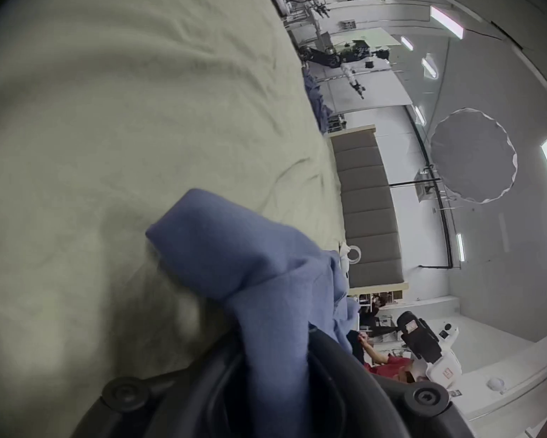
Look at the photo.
The estimated depth of point x=434, y=154 from the camera is 1.30 m.
From the lens, point x=366, y=218 is about 1.18 m away.
Between point x=334, y=66 and point x=403, y=227, the one more in the foreground is point x=334, y=66.
Point x=408, y=274 and point x=315, y=218 are 5.40 m apart.
Between point x=408, y=274 and point x=303, y=124, the lens is nearest to point x=303, y=124.
The camera sees point x=315, y=218 at a depth of 0.39 m.
